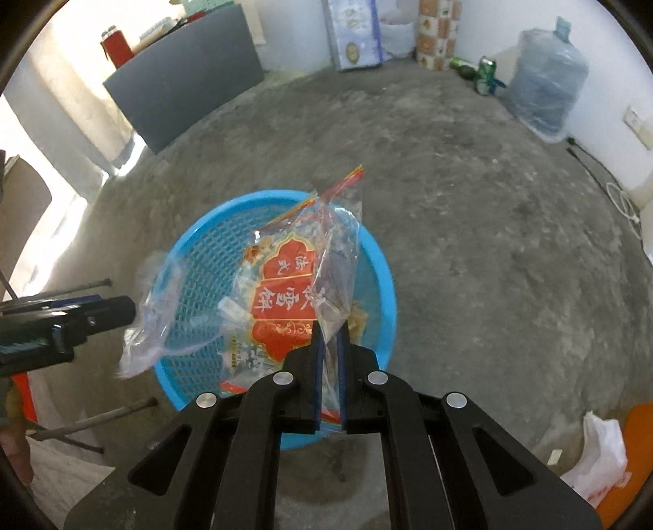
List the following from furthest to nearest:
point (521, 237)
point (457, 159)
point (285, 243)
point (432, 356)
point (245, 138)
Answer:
1. point (245, 138)
2. point (457, 159)
3. point (521, 237)
4. point (432, 356)
5. point (285, 243)

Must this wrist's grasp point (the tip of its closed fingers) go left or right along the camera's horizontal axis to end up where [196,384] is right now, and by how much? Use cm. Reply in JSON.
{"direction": "left", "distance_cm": 12.9}

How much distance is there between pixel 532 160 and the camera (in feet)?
1.78

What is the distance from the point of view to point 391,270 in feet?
1.48

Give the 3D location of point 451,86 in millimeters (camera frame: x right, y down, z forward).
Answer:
(460, -724, 714)

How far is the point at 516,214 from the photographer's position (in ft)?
1.56

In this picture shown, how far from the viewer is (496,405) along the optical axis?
33.5 cm

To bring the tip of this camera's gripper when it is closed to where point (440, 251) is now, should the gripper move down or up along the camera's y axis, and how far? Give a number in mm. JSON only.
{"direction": "up", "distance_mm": 74}

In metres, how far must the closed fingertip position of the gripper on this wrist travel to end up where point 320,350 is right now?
0.03

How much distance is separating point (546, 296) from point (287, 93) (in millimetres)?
1000

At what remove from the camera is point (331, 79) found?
2.511 ft

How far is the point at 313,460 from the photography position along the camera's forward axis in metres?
0.34

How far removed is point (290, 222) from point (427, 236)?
14.33 inches

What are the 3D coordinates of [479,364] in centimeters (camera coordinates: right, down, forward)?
(25.4, 16.5, 36.8)

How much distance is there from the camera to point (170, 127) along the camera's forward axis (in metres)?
0.68

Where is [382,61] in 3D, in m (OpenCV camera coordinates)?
(0.194, -0.849, 0.746)

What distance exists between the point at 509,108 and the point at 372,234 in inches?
31.67

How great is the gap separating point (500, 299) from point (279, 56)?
3.866ft

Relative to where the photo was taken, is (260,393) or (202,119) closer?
(260,393)

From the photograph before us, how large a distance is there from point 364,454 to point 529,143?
982mm

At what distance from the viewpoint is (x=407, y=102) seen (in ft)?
2.18

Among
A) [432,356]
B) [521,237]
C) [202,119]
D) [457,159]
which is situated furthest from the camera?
[202,119]

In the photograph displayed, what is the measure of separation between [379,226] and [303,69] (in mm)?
859

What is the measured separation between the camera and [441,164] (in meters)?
0.54

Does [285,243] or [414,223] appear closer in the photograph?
[285,243]

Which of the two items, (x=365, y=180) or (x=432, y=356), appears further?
(x=365, y=180)

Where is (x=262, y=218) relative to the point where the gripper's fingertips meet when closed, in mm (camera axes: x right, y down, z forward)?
(-88, -100, 164)
